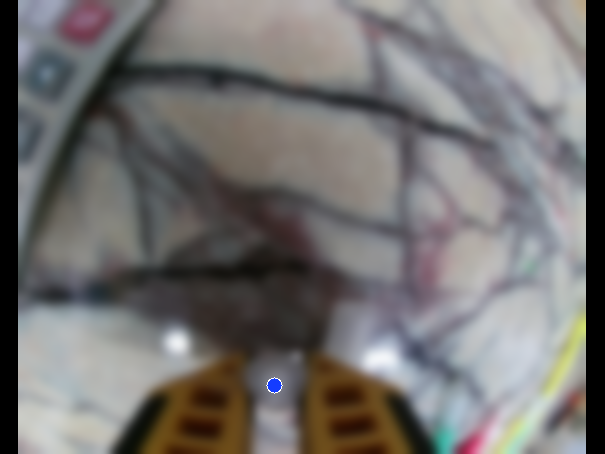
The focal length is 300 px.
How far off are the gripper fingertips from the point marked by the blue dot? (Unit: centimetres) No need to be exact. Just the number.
3
